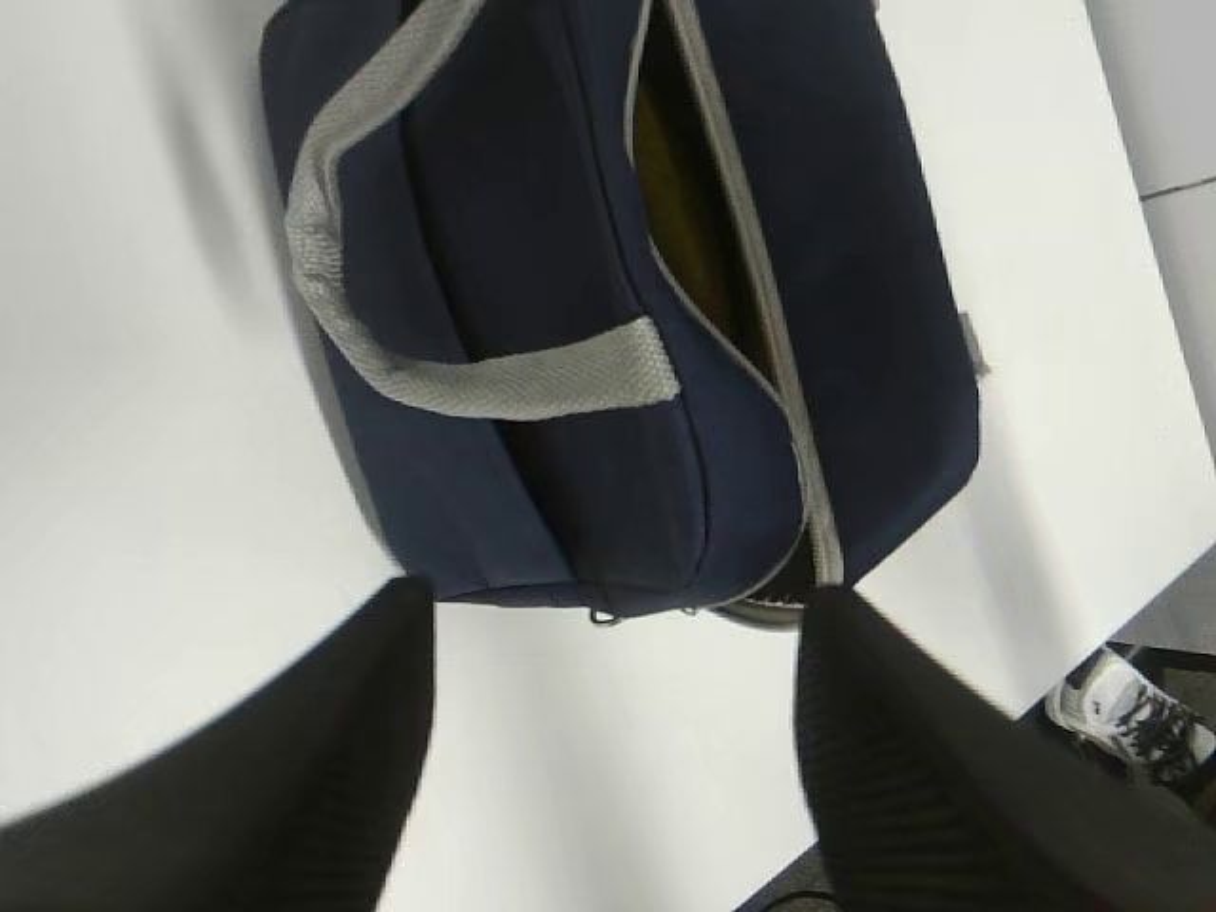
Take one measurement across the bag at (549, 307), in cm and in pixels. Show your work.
Physical span ≈ 19.8 cm
Edges: (310, 307), (952, 307)
Apparent span = 952 − 310 = 642 px
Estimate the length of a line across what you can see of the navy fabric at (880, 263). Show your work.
Physical span ≈ 4.8 cm
Edges: (782, 289), (940, 248)
Apparent span = √((940 − 782)² + (289 − 248)²) = 163 px
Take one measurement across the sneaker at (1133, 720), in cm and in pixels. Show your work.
Physical span ≈ 8.7 cm
Edges: (1110, 751), (1157, 689)
Apparent span = √((1157 − 1110)² + (751 − 689)²) = 78 px
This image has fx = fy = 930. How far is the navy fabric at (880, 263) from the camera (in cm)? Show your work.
Depth = focal length × physical span ÷ apparent span = 930 × 4.8 ÷ 163 = 27.4 cm
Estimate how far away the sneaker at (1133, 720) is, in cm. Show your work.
Depth = focal length × physical span ÷ apparent span = 930 × 8.7 ÷ 78 = 103.7 cm
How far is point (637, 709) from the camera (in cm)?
43.6
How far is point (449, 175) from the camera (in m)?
0.270
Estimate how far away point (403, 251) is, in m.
0.294
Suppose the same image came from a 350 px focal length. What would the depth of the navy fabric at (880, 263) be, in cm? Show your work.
Depth = focal length × physical span ÷ apparent span = 350 × 4.8 ÷ 163 = 10.3 cm
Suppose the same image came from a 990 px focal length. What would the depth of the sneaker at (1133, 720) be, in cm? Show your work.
Depth = focal length × physical span ÷ apparent span = 990 × 8.7 ÷ 78 = 110.4 cm
